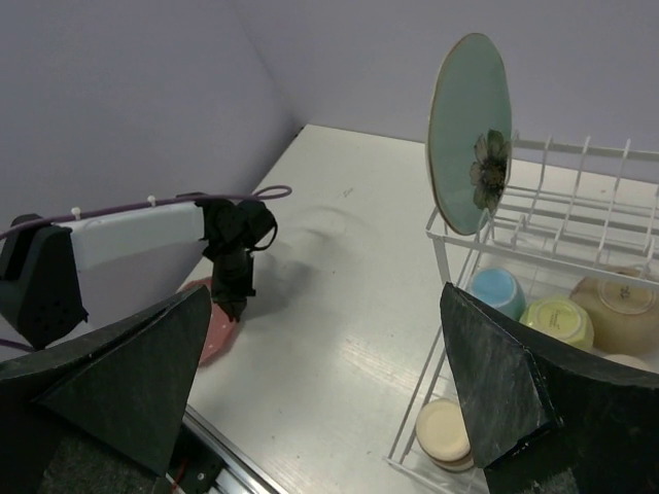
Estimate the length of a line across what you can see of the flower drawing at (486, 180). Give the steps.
True size ≈ 9.5 cm
Opposite edges: (481, 209), (496, 131)
Apparent size = sqrt((496 - 481)^2 + (209 - 131)^2) = 79 px
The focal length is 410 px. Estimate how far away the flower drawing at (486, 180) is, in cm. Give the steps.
Distance = focal length * true size / apparent size = 410 * 9.5 / 79 = 49.3 cm
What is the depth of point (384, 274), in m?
0.742
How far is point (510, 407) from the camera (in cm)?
8.9
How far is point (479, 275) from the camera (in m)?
0.515
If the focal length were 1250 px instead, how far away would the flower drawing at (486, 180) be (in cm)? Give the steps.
Distance = focal length * true size / apparent size = 1250 * 9.5 / 79 = 150.3 cm
